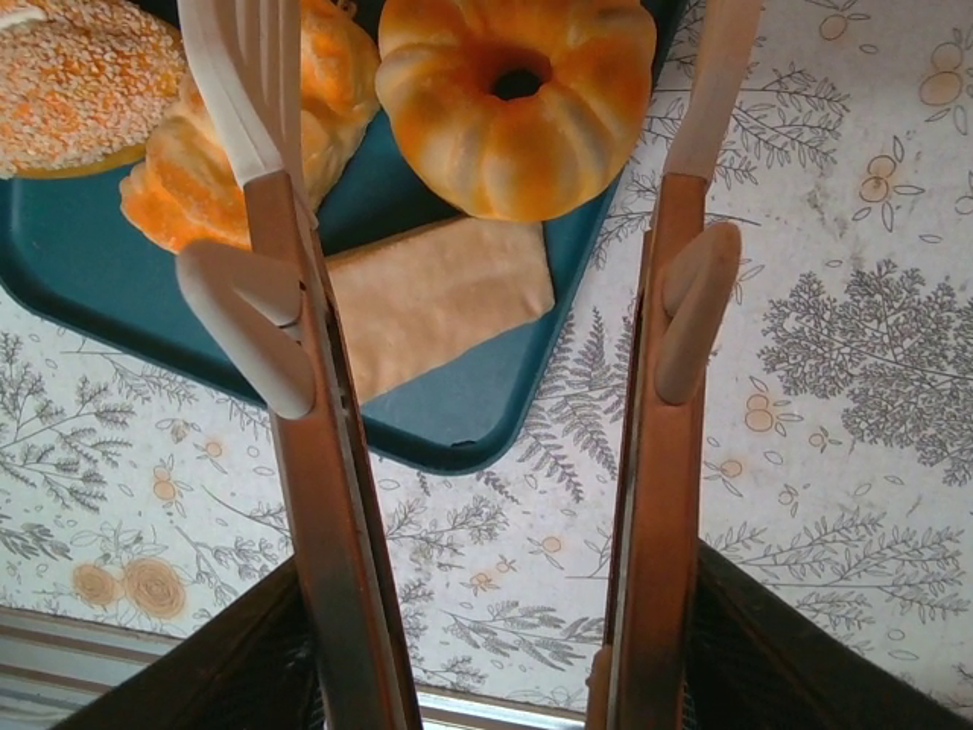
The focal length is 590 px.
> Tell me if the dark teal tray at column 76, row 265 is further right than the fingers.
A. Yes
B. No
B. No
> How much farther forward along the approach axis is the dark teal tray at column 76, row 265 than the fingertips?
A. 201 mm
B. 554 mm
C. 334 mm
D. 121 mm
A. 201 mm
